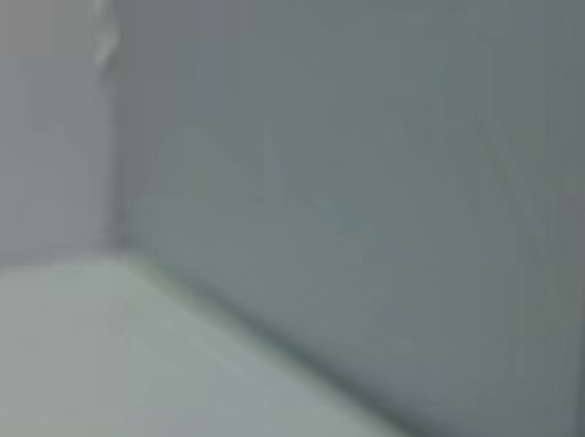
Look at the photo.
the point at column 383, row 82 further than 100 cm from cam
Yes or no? no
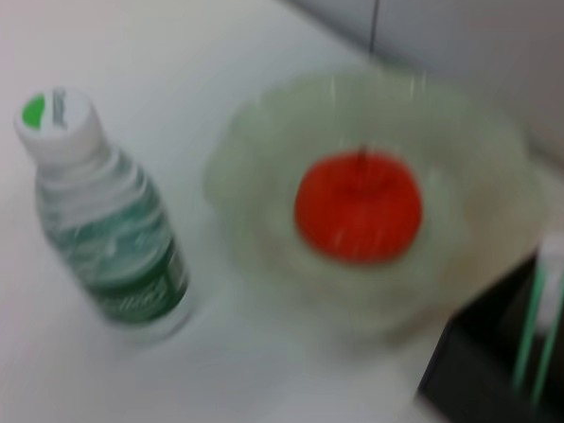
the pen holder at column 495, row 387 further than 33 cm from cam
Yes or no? no
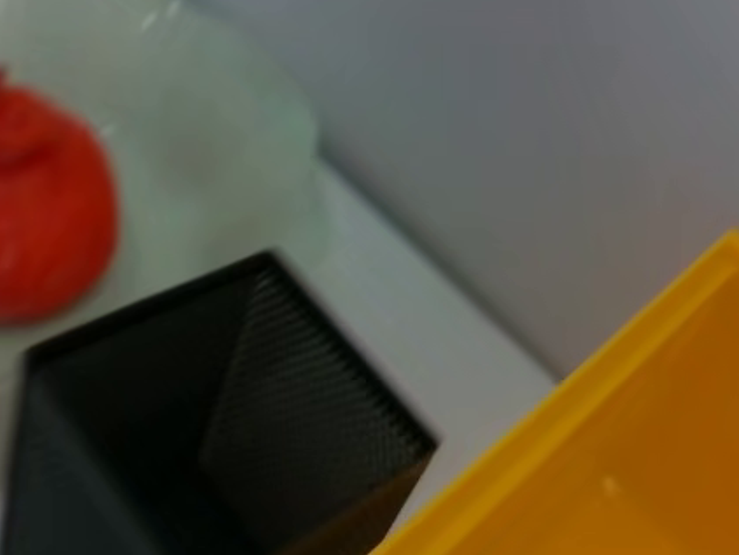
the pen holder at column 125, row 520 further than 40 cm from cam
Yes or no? no
